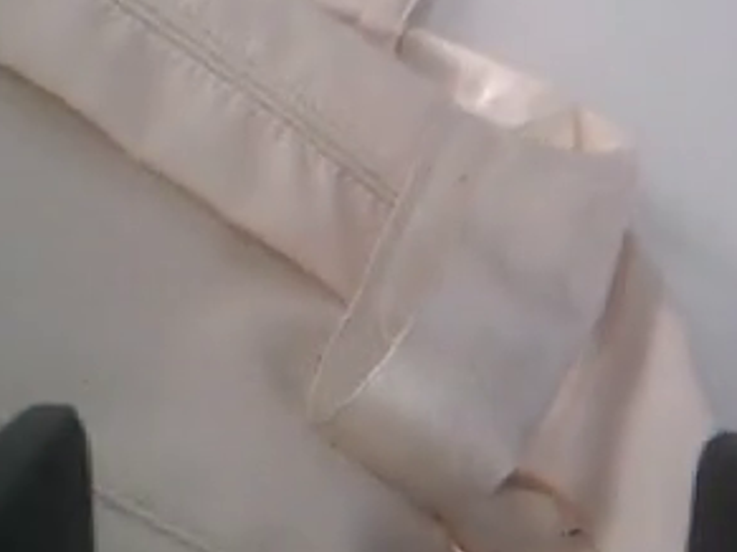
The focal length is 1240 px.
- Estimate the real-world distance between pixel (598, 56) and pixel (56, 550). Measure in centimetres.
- 33.2 centimeters.
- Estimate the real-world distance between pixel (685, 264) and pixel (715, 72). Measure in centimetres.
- 7.3 centimeters.
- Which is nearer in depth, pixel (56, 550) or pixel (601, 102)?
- Pixel (56, 550).
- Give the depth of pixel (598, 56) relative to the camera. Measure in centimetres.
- 40.9 centimeters.
